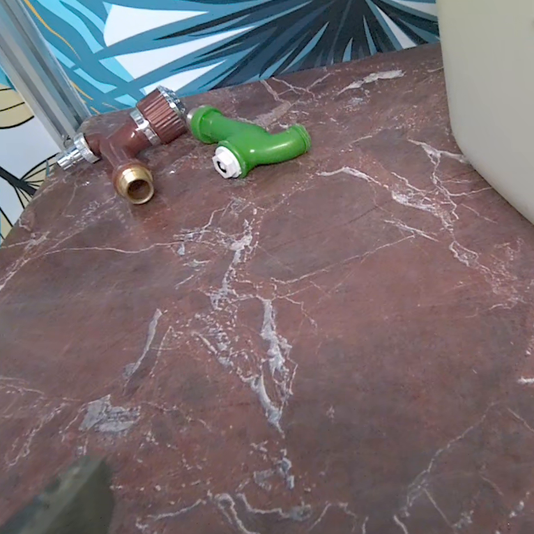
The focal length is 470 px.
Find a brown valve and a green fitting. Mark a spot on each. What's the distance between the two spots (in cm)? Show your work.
Brown valve: at (155, 124), depth ≈ 36.9 cm
Green fitting: at (247, 147), depth ≈ 32.5 cm
Gap across the image ≈ 8.4 cm
Depth gap = 36.9 - 32.5 = 4.4 cm
Distance = √(gap across the image² + depth gap²) = √(8.4² + 4.4²) = 9.5 cm
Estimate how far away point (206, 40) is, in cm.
45.0
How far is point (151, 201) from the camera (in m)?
0.34
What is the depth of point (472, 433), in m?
0.18
